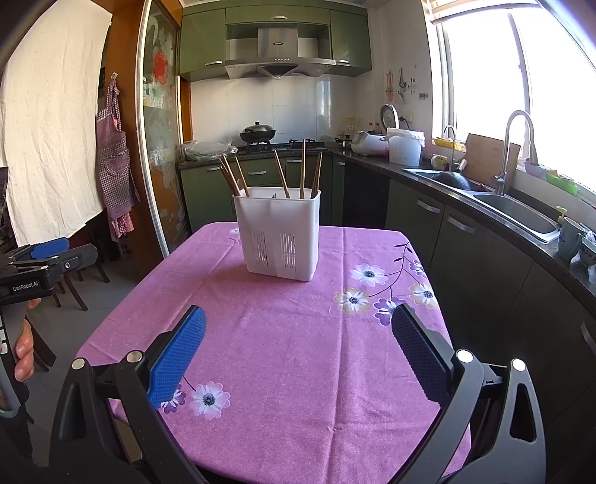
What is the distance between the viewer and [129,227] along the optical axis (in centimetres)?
121.7

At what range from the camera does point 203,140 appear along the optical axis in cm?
200.6

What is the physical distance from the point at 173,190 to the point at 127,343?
5.112ft

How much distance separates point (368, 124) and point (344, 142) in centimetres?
30.9

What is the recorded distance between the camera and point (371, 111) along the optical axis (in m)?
1.815

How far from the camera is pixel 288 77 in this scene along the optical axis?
6.103 ft

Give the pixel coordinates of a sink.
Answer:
(514, 209)

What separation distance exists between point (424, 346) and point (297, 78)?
8.221 ft

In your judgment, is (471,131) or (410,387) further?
(471,131)

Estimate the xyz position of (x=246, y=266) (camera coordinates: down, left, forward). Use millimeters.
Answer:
(44, 104, 468)

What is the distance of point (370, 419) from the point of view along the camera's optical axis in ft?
0.622

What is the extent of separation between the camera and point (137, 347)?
0.881ft

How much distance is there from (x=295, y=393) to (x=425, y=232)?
0.829 meters

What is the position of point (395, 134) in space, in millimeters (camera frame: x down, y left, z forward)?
(-648, -581, 1136)

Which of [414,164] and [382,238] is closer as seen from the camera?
[382,238]

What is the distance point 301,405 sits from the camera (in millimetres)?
213

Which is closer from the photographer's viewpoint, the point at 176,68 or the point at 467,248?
the point at 467,248

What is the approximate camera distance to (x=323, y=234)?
1.924 feet
